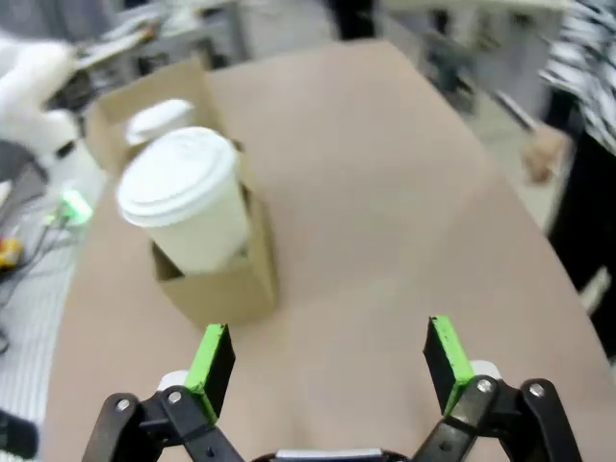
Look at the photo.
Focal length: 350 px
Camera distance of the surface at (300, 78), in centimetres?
About 66.6 cm from the camera.
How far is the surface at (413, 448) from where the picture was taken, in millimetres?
The camera is 236 mm from the surface at (413, 448).
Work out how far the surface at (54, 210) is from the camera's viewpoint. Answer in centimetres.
Roughly 66.6 cm from the viewpoint.
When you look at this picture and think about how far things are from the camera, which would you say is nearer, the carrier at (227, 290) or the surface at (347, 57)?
The carrier at (227, 290) is closer.
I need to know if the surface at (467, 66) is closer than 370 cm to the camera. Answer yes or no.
Yes.
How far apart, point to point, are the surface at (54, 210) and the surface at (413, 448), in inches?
Around 32.8 in, point to point.
